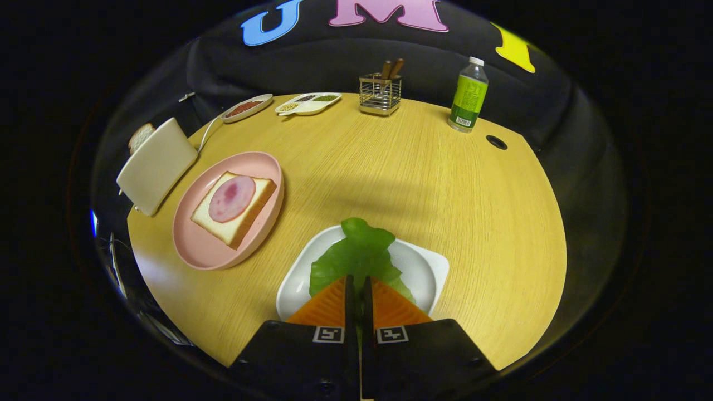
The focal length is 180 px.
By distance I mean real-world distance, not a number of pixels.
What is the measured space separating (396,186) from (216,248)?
261 millimetres

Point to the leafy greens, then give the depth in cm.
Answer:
[356,254], 16.7 cm

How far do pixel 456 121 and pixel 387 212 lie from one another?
304mm

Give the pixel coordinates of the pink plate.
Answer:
(193, 245)

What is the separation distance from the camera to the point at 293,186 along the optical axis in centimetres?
24.4

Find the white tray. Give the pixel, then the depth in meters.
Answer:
(429, 267), 0.165 meters

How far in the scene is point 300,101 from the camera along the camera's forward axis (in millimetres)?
425

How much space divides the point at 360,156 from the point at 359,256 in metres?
0.18

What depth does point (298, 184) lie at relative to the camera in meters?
0.25

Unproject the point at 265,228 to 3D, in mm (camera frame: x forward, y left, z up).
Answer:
(182, 105, -26)

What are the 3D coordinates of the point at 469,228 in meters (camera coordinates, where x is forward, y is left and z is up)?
(0.198, -0.135, -0.030)

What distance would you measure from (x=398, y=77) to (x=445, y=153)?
0.762ft

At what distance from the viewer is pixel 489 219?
20.4cm

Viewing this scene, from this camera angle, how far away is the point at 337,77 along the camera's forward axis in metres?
0.48

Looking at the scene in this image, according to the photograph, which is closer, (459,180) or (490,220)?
(490,220)

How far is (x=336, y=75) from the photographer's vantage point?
468mm

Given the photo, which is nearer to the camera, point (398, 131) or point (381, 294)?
point (381, 294)

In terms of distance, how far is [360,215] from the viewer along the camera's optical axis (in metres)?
0.21

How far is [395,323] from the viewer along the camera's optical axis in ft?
0.25

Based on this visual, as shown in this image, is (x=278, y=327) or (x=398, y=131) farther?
(x=398, y=131)
